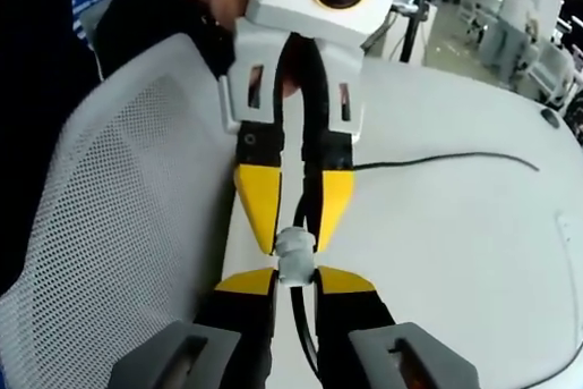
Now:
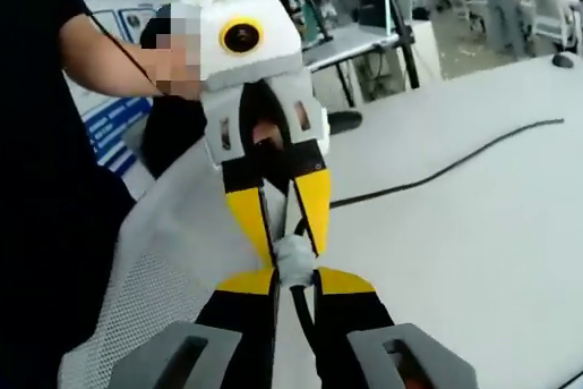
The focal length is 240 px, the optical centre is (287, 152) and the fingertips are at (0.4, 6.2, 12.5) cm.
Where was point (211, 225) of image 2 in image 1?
[163, 147]
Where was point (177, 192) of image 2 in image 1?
[129, 98]
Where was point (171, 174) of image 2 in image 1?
[127, 76]
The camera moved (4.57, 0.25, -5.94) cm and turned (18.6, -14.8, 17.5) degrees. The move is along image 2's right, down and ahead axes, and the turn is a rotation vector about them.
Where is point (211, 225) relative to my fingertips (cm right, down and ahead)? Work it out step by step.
In image 1: (163, 147)
Lens distortion: too large to triangulate
Depth ≈ 28.7 cm
Right of the camera ≈ -9.7 cm
Down from the camera ≈ 9.2 cm
Offset = (right, down, depth) − fingertips = (-9.7, 9.2, 28.7) − (0.4, 6.2, 12.5) = (-10.1, 3.0, 16.2) cm
Would closing now pinch that exact spot? no
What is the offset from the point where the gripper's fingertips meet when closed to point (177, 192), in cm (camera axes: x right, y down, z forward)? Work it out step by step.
In image 1: (129, 98)
Lens distortion: too large to triangulate
Depth ≈ 28.0 cm
Right of the camera ≈ -14.0 cm
Down from the camera ≈ 5.0 cm
Offset = (right, down, depth) − fingertips = (-14.0, 5.0, 28.0) − (0.4, 6.2, 12.5) = (-14.4, -1.2, 15.5) cm
Would closing now pinch that exact spot? no
